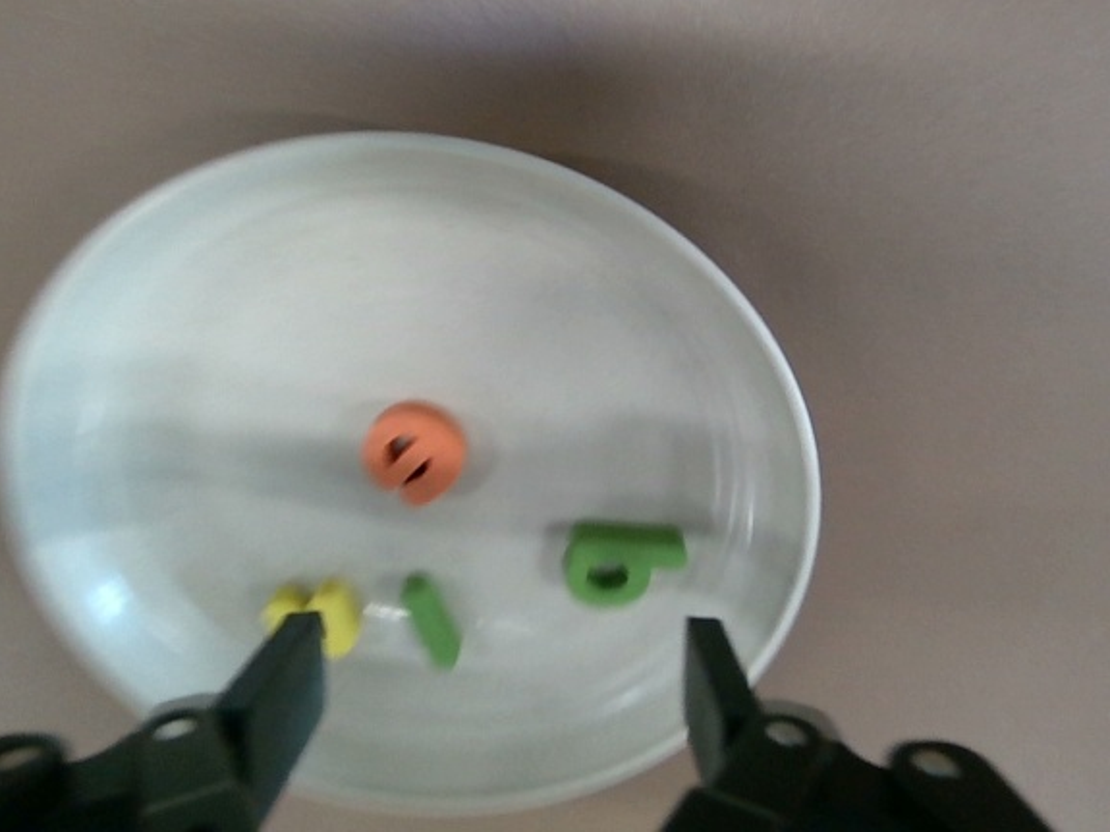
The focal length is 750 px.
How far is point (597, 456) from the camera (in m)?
0.202
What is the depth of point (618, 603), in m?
0.216
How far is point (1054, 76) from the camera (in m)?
0.164
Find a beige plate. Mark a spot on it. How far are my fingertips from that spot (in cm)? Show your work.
Where the fingertips would meet: at (509, 643), depth: about 16.4 cm
Beige plate: at (166, 292), depth: about 17.7 cm
Ahead = object depth - fingertip depth = 17.7 - 16.4 = 1.3 cm
Right of the fingertips: about -8.2 cm
Down from the fingertips: about -7.9 cm
Total distance = sqrt(ahead^2 + right^2 + down^2) = sqrt(1.3^2 + (-8.2)^2 + (-7.9)^2) = 11.5 cm
